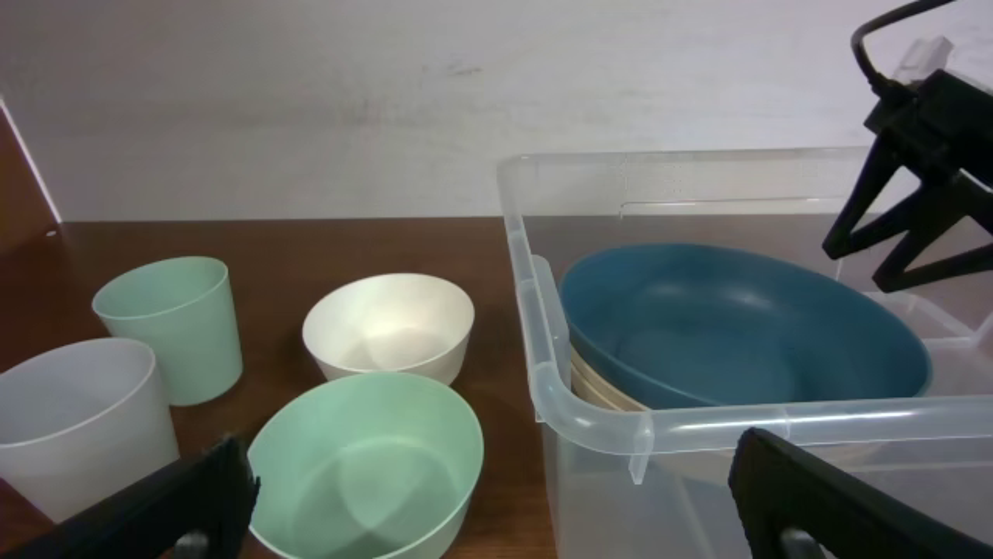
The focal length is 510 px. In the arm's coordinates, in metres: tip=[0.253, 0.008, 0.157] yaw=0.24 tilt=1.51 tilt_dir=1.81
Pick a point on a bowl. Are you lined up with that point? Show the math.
Bowl: pixel (391, 323)
Where the gripper would land if it went straight down: below the image
Gap right in the image ≈ -0.086 m
Gap up in the image ≈ 0.267 m
Image right, in the arm's axes = (cos(yaw), sin(yaw)) = (cos(0.24), sin(0.24)) = (0.971, 0.238)
Image up, in the arm's axes = (-sin(yaw), cos(yaw)) = (-0.238, 0.971)
Move = gap right · image right + gap up · image up = -0.086 · (0.971, 0.238) + 0.267 · (-0.238, 0.971) = (-0.147, 0.239) m
New position = tip + move = (0.253, 0.008) + (-0.147, 0.239) = (0.106, 0.247) m
Distance to move = √((-0.147)² + 0.239²) = 0.281 m
Lined up (within 0.02 m)? 0.281 ≥ 0.02, so no
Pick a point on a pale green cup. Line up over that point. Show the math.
Pale green cup: pixel (177, 281)
Where the gripper would land if it went straight down: below the image
Gap right in the image ≈ -0.227 m
Gap up in the image ≈ 0.240 m
Image right, in the arm's axes = (cos(yaw), sin(yaw)) = (cos(0.24), sin(0.24)) = (0.971, 0.238)
Image up, in the arm's axes = (-sin(yaw), cos(yaw)) = (-0.238, 0.971)
Move = gap right · image right + gap up · image up = -0.227 · (0.971, 0.238) + 0.240 · (-0.238, 0.971) = (-0.278, 0.179) m
New position = tip + move = (0.253, 0.008) + (-0.278, 0.179) = (-0.025, 0.187) m
Distance to move = √((-0.278)² + 0.179²) = 0.331 m
Lined up before moving (within 0.02 m)? 0.331 ≥ 0.02, so no
